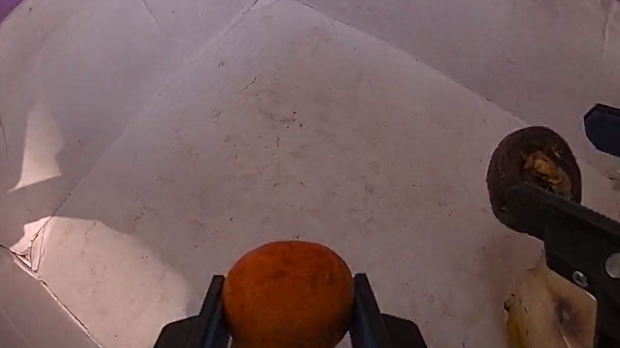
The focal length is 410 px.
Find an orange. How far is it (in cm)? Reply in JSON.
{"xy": [287, 294], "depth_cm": 9.7}
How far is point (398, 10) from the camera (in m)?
0.219
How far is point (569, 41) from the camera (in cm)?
15.8
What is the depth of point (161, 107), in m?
0.229
